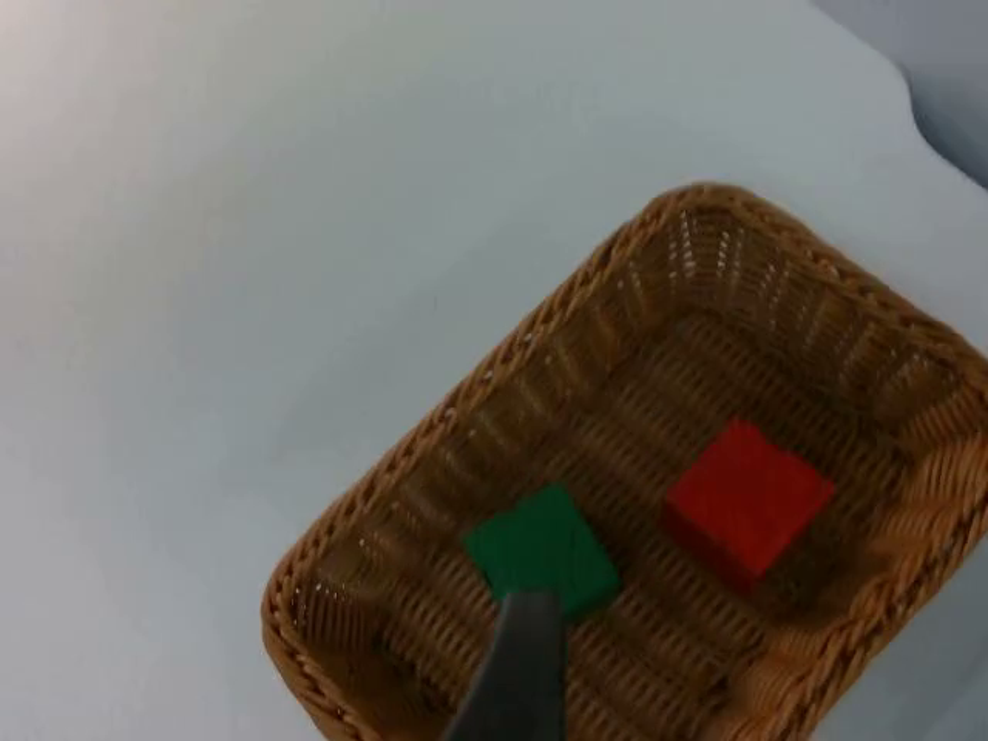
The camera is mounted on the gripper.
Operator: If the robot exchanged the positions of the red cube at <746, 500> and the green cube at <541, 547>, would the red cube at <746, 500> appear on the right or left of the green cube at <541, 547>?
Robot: left
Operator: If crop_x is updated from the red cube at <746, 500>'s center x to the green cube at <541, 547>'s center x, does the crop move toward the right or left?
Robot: left
